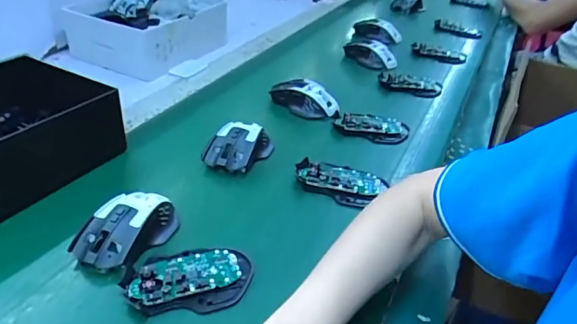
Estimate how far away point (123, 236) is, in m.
0.44
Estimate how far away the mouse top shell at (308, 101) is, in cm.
72.3
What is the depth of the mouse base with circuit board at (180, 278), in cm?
42.1
